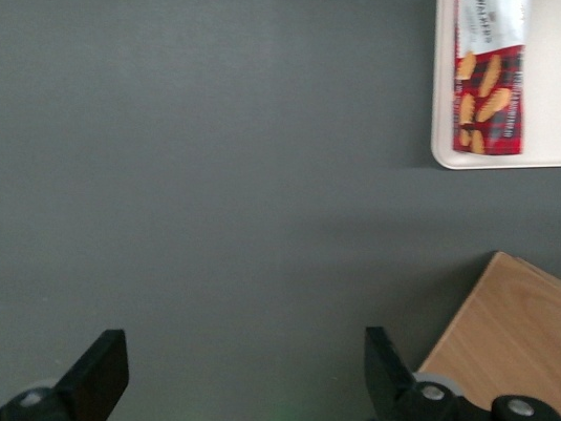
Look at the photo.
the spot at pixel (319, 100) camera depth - 22.0 in
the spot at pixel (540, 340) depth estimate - 17.9 in
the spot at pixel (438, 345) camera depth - 24.4 in
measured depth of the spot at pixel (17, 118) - 22.8 in
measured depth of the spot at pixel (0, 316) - 25.9 in
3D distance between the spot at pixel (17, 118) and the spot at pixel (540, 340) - 29.0 in
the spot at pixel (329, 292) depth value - 24.6 in
